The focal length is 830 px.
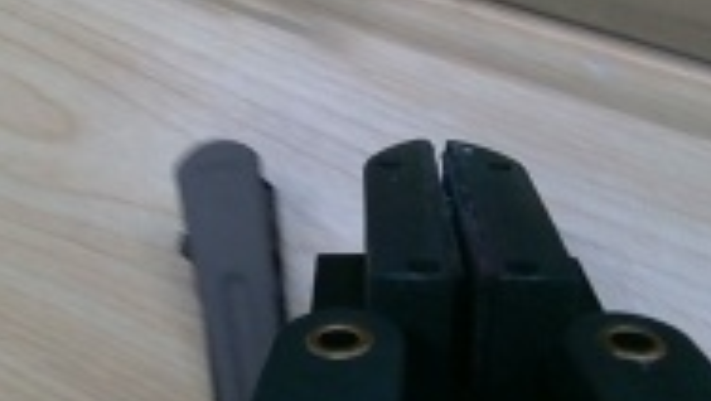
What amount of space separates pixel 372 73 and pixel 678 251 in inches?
2.21

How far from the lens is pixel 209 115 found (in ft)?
0.445

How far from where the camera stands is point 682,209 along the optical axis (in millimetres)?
122

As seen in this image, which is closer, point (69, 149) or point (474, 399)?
point (474, 399)

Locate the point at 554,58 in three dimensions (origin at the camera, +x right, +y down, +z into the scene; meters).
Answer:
(0.033, -0.024, 0.137)

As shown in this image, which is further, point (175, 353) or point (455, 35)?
point (455, 35)

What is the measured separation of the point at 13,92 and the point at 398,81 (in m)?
0.066

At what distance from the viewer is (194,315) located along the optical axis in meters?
0.119

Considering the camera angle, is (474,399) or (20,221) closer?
(474,399)

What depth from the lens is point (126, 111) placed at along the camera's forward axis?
0.137 meters

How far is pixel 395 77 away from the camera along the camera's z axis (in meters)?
0.137

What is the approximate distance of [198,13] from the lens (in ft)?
0.483

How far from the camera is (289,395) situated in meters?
0.065

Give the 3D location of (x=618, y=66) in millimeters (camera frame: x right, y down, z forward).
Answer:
(44, -22, 136)

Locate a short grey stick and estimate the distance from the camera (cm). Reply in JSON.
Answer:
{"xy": [232, 270], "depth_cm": 11.1}

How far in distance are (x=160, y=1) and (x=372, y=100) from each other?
0.045 m

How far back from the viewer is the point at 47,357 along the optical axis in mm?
117

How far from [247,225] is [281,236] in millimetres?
12
